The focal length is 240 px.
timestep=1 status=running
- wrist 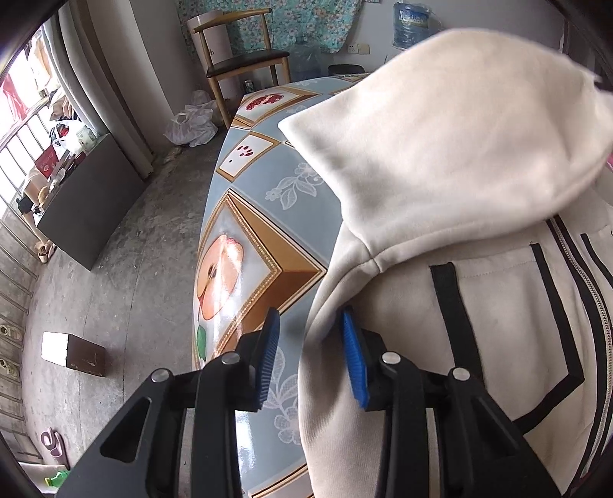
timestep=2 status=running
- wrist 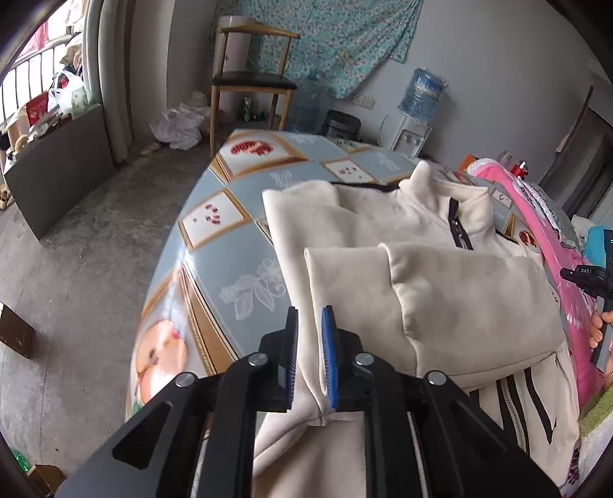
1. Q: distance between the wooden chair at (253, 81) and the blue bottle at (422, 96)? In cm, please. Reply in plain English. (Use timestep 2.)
Just about 113.1 centimeters.
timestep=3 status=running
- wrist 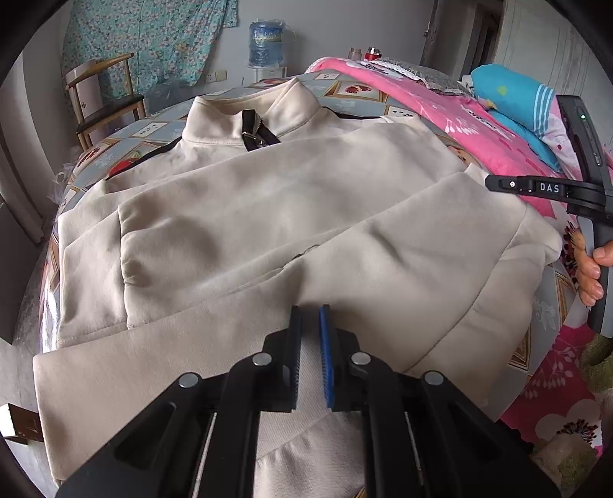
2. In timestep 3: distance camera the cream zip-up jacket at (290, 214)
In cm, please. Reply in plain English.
Somewhere near 16.5 centimeters.
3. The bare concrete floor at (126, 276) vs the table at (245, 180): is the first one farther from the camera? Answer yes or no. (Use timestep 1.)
yes
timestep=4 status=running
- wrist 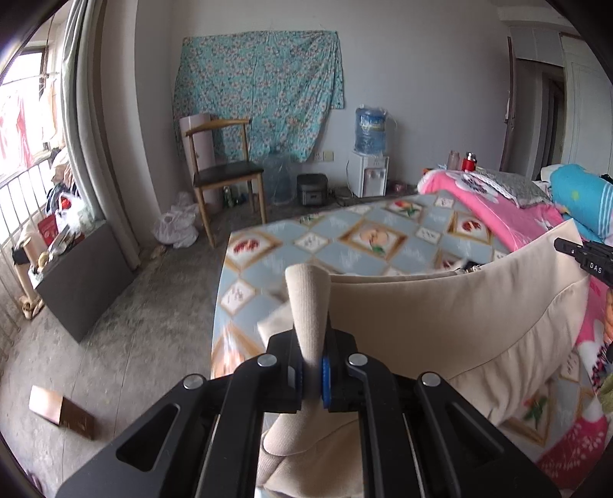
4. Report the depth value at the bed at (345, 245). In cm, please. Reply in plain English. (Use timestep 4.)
That's 49.5 centimeters.
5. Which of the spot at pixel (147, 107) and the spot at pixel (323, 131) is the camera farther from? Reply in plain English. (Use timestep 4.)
That's the spot at pixel (323, 131).
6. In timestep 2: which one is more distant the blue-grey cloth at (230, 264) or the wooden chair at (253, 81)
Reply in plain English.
The wooden chair is more distant.
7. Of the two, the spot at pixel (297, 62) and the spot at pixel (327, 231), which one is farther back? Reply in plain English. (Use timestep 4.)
The spot at pixel (297, 62) is the farther one.
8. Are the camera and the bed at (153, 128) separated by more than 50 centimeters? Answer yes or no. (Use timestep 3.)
no
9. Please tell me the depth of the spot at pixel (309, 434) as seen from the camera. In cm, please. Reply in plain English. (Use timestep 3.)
I'd estimate 8.5 centimeters.
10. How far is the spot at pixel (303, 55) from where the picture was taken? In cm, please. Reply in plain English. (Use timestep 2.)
Approximately 116.3 centimeters.
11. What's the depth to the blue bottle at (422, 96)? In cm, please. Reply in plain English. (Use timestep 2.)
About 118.6 centimeters.
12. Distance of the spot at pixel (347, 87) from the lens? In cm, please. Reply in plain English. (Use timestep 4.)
Close to 151.6 centimeters.
